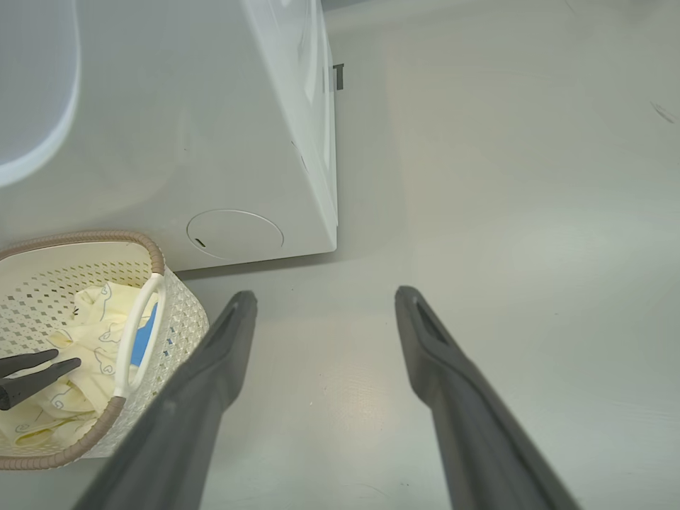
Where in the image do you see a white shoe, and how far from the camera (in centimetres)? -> I can't see the white shoe here.
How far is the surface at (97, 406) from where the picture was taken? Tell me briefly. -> Relative to the camera, the surface at (97, 406) sits at a depth of 33.3 cm.
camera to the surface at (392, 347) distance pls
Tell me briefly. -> Seen from the camera, the surface at (392, 347) lies at a depth of 39.3 cm.
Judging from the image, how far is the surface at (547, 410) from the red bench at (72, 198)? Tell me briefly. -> The camera can't see the red bench from here.
